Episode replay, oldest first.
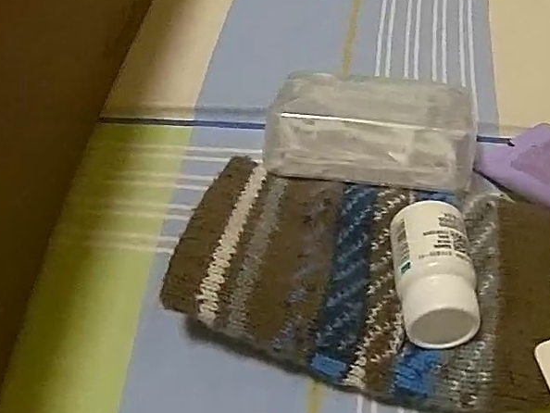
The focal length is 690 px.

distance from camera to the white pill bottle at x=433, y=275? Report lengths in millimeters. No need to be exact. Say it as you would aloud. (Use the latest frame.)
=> two hundred twenty-three millimetres
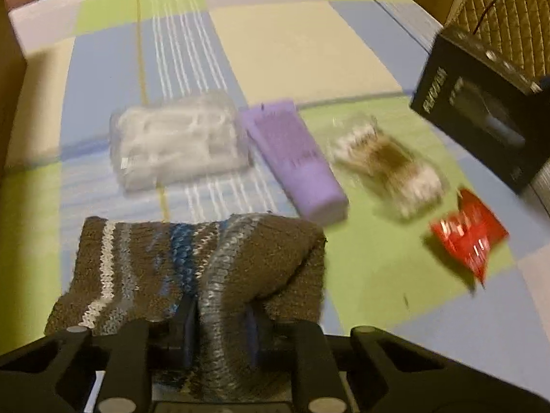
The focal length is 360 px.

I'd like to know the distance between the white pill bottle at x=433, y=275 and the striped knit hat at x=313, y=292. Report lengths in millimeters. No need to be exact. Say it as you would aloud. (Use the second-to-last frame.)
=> forty-three millimetres
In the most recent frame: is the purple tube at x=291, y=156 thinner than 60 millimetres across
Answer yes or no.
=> yes
